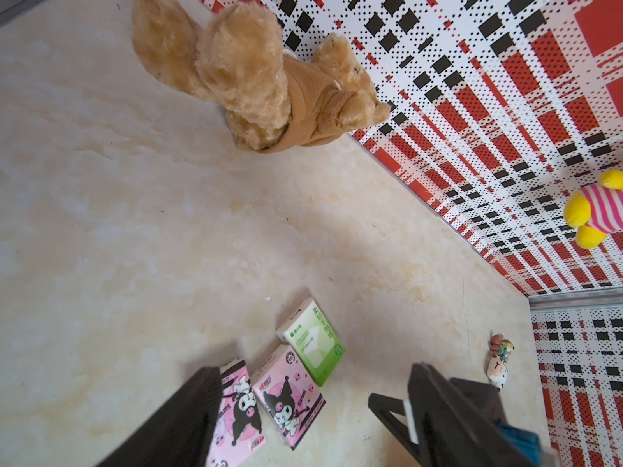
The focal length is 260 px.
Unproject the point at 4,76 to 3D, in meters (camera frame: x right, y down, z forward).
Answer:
(-0.266, -0.128, 0.228)

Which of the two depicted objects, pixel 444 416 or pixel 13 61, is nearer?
pixel 444 416

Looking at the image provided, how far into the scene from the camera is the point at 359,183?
47.3 centimetres

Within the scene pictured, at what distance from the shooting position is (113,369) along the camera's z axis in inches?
8.51

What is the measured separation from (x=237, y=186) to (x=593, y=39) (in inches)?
18.89

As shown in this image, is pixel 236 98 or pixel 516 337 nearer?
pixel 236 98

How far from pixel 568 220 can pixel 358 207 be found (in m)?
0.36

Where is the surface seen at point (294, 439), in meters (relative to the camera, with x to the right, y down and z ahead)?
(-0.017, 0.189, 0.259)

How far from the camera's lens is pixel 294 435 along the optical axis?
0.851ft

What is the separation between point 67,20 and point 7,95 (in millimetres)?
103

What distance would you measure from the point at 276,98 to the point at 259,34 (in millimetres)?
63

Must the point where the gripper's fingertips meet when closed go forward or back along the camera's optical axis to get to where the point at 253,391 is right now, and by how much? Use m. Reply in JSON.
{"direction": "forward", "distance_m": 0.158}

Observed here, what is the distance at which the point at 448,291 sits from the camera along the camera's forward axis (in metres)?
0.55

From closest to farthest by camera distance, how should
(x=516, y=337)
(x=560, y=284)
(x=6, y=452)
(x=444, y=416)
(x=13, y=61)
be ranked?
(x=444, y=416) < (x=6, y=452) < (x=13, y=61) < (x=516, y=337) < (x=560, y=284)

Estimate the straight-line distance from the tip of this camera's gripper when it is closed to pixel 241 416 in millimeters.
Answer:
186

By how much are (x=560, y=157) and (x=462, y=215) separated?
0.701ft

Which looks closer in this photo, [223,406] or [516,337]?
[223,406]

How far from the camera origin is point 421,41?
1.243ft

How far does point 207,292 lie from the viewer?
0.896ft

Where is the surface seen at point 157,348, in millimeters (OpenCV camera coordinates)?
(-138, 96, 236)

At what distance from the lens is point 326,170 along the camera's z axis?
1.414ft

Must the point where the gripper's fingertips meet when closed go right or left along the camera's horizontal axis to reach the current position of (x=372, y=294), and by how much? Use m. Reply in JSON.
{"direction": "right", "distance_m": 0.094}

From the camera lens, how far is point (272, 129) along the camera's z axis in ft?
0.96

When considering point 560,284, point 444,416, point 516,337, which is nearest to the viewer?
point 444,416

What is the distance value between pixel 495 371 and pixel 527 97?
47.9 centimetres

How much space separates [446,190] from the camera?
60.0 centimetres

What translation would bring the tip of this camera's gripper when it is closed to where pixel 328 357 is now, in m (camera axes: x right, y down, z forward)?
(0.018, 0.084, 0.207)
